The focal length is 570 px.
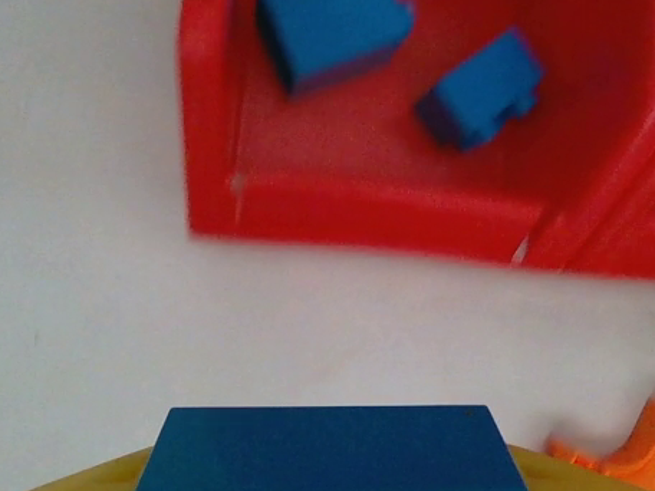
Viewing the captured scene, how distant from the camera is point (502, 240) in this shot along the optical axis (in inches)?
6.85

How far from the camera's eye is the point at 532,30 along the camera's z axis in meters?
0.194

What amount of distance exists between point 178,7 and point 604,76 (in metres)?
0.140

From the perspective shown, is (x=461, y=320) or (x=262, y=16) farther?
(x=461, y=320)

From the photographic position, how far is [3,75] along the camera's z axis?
19.1 cm

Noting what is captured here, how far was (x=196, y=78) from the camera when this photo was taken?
128 mm

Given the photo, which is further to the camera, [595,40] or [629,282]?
[629,282]

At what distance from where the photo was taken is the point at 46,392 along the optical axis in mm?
190

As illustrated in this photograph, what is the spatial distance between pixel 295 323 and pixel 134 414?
0.064m

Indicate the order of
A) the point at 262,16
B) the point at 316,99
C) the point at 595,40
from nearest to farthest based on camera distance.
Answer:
the point at 595,40 < the point at 262,16 < the point at 316,99

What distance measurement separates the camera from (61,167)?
19.3 centimetres

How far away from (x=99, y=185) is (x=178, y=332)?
0.188 ft

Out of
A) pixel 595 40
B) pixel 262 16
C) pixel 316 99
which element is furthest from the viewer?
pixel 316 99

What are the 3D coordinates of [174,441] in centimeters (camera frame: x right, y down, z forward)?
(-2.0, 2.6, 7.2)

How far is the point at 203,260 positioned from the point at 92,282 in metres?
0.038

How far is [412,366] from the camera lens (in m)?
0.208

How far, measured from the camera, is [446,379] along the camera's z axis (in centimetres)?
21.0

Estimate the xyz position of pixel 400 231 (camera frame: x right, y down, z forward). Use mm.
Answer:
(22, -4, 172)

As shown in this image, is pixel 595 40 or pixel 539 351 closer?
pixel 595 40

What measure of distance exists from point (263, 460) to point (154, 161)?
14.8 centimetres

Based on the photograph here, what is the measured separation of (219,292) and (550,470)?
0.461ft

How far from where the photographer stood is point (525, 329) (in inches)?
8.46

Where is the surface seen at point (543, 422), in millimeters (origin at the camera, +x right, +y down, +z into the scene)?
(83, 68, 215)
